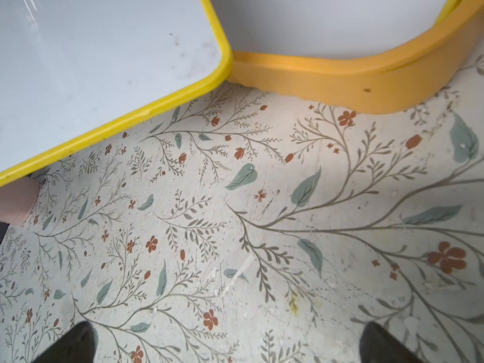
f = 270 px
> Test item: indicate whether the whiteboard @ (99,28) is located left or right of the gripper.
left
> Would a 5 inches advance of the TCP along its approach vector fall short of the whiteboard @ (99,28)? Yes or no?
yes
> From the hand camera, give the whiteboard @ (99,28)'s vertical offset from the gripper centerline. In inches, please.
up 3.8
